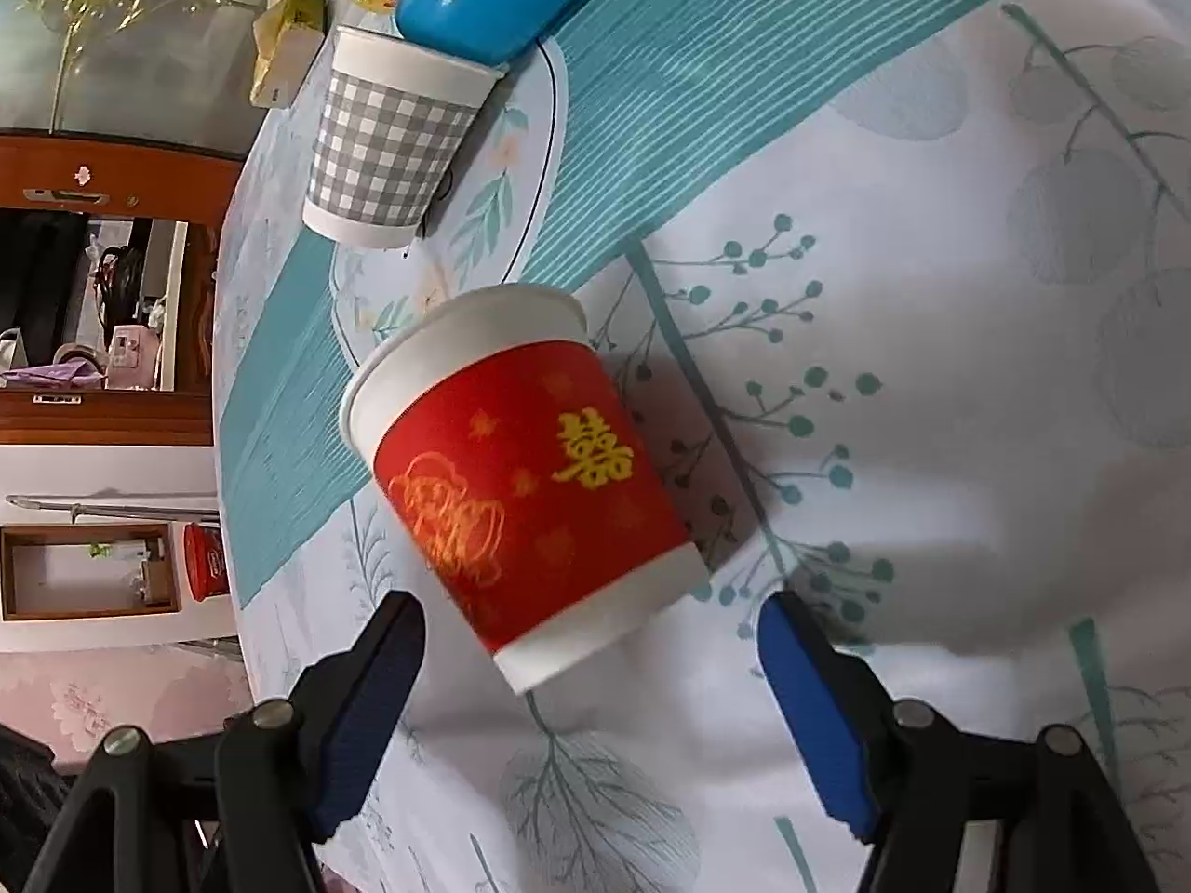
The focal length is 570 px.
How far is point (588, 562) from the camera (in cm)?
10.5
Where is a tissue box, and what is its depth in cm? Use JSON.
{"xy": [291, 27], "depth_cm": 38.6}
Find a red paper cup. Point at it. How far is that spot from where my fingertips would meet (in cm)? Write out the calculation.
Where the fingertips would meet: at (595, 604), depth ≈ 12.9 cm
Red paper cup: at (488, 418), depth ≈ 11.0 cm
Ahead = object depth − fingertip depth = 11.0 − 12.9 = -1.9 cm
Right of the fingertips ≈ -2.1 cm
Down from the fingertips ≈ -4.2 cm
Total distance = √(ahead² + right² + down²) = √((-1.9)² + (-2.1)² + (-4.2)²) = 5.1 cm
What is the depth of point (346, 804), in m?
0.068
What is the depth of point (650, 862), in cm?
14.6
